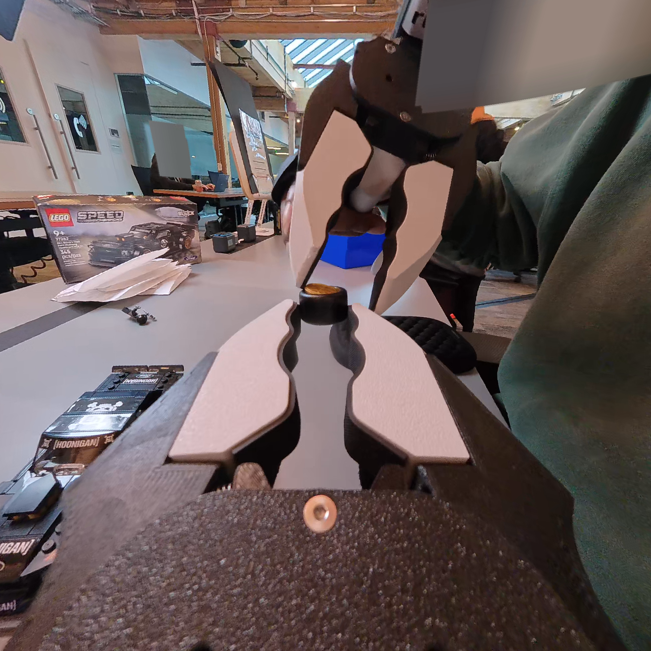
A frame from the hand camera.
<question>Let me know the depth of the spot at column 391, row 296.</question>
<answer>Roughly 139 millimetres.</answer>
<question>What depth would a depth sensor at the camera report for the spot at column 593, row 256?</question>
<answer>The depth is 195 millimetres.</answer>
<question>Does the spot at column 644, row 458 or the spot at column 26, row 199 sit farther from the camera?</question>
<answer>The spot at column 26, row 199, I'd say.</answer>
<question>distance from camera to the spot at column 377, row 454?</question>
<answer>About 68 millimetres.</answer>
